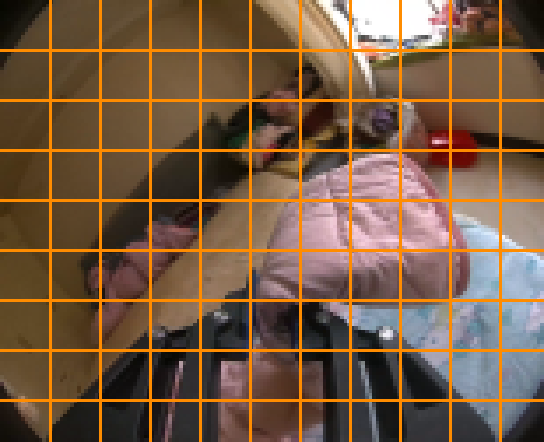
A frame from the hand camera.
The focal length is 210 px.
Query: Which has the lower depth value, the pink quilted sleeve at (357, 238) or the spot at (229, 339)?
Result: Pretty sure it's the spot at (229, 339).
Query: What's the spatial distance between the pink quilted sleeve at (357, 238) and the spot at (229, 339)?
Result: Just about 6.9cm.
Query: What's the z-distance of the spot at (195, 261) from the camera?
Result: Somewhere near 94.0cm.
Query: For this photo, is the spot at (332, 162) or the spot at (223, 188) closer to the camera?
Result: Closer: the spot at (332, 162)
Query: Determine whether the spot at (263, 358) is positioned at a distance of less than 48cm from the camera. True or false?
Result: True.
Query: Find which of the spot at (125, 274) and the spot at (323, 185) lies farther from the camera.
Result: Farther: the spot at (125, 274)
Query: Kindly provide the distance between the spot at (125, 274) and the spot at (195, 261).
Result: They're about 71.4cm apart.
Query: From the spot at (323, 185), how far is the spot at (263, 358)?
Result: Estimated: 28.0cm.
